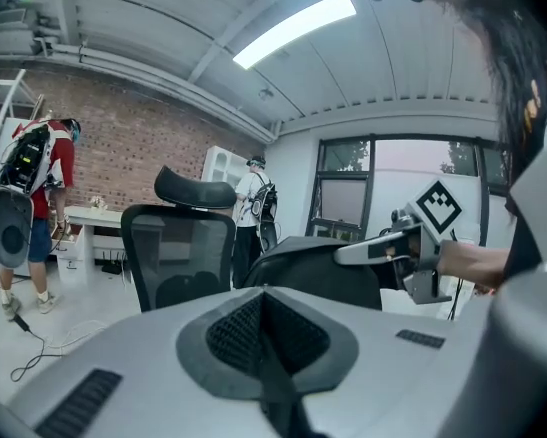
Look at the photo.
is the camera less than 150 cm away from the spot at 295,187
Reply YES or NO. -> NO.
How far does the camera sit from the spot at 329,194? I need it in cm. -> 245.7 cm.
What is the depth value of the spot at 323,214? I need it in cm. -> 252.1 cm.
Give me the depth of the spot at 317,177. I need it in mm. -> 2508 mm.
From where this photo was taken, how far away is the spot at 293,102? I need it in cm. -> 200.7 cm.
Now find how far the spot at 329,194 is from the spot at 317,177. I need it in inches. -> 14.0 in.
